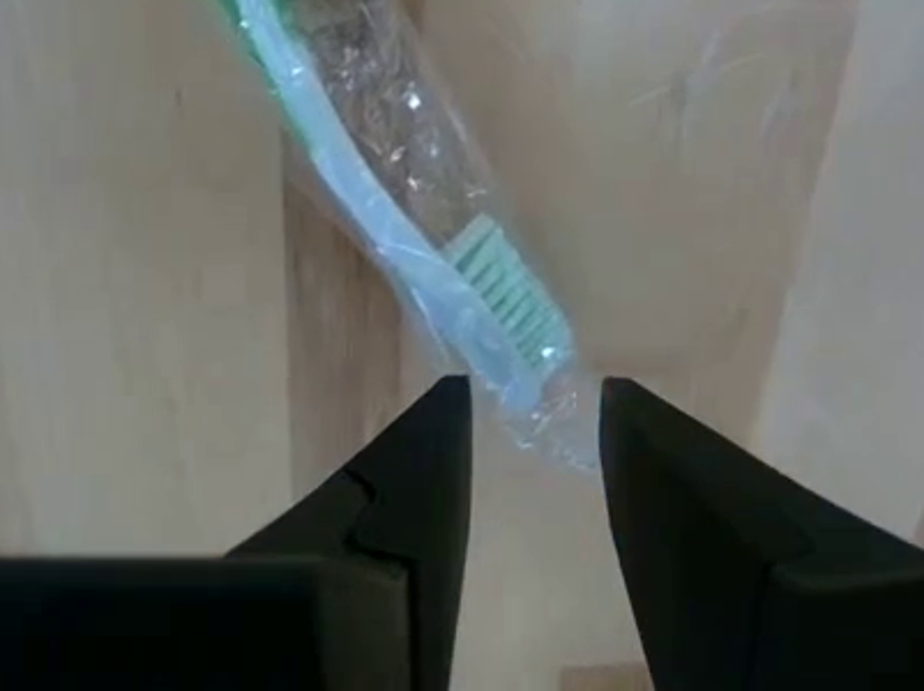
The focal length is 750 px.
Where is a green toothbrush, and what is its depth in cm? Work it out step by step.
Pixel: (344, 81)
Endpoints: (309, 159), (427, 92)
Size in the image = √((427 - 309)² + (159 - 92)²) = 136 px
True size ≈ 2.0 cm
Depth = focal length · true size / size in the image = 750 · 2.0 / 136 = 11.0 cm
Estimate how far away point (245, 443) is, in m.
0.132
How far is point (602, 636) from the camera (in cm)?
16.2
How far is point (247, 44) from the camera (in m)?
0.103
